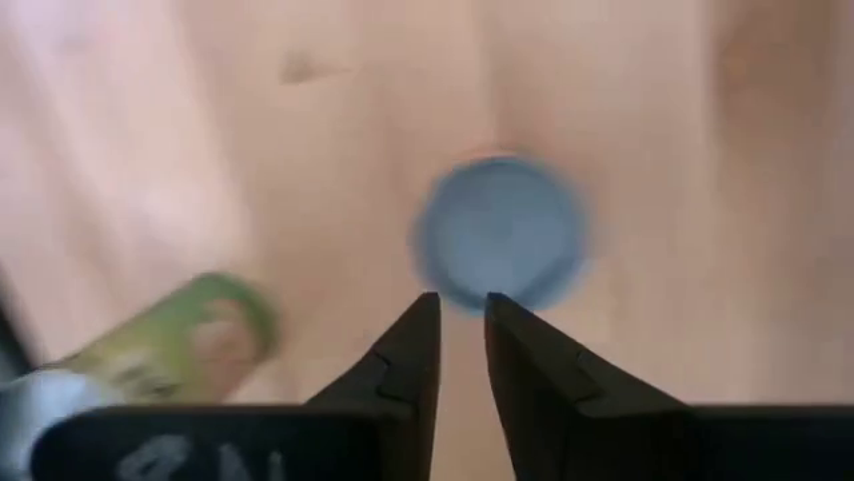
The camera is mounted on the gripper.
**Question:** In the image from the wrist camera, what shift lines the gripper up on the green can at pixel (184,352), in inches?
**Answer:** Shift it 5 in to the left and 2 in down.

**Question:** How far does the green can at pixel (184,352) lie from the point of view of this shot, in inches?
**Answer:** I'd estimate 8 in.

